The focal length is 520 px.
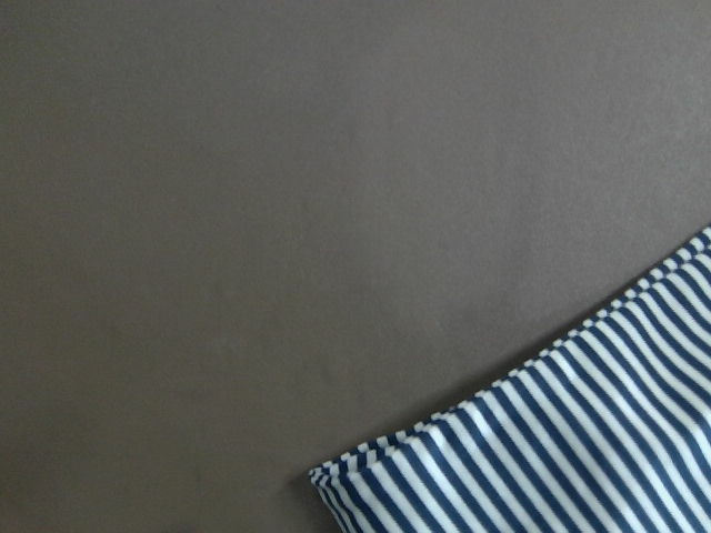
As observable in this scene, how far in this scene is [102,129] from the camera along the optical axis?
17.0 centimetres

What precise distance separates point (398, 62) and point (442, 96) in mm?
19

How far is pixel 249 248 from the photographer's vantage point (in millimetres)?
168

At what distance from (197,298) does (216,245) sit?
0.018 metres

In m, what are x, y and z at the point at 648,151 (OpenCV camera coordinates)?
(0.100, -0.040, 0.177)

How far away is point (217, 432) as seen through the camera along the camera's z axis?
0.537 feet

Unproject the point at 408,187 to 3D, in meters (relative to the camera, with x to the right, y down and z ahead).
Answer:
(0.017, -0.027, 0.172)

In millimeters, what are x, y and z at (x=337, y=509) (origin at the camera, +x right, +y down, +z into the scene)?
(-6, 73, 157)

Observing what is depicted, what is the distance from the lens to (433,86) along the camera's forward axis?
17.5 centimetres

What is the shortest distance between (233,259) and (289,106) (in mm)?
54

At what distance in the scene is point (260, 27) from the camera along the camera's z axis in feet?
0.572

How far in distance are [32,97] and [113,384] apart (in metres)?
0.098

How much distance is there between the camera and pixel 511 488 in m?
0.155

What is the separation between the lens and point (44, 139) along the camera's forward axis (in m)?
0.169

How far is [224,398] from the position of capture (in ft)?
0.540

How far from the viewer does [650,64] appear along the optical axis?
179mm

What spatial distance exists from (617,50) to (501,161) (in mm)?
58

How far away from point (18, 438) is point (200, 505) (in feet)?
0.200
